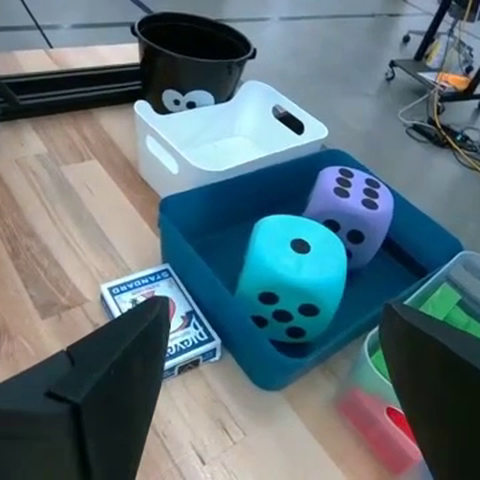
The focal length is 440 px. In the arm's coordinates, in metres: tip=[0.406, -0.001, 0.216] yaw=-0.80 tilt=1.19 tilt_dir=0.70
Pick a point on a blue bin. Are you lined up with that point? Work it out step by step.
Blue bin: pixel (212, 214)
Where the gripper would land if lowered vertically: below the picture
Error right in the picture ≈ 0.001 m
Error up in the picture ≈ 0.272 m
Picture right, in the arm's axes = (cos(yaw), sin(yaw)) = (cos(-0.80), sin(-0.80)) = (0.697, -0.717)
Picture up, in the arm's axes = (-sin(yaw), cos(yaw)) = (0.717, 0.697)
Move = error right × picture right + error up × picture up = 0.001 × (0.697, -0.717) + 0.272 × (0.717, 0.697) = (0.196, 0.189) m
Goal = tip + move = (0.406, -0.001) + (0.196, 0.189) = (0.602, 0.188) m
Length of the move = √(0.196² + 0.189²) = 0.272 m
Lined up (within 0.02 m)? 0.272 ≥ 0.02, so no
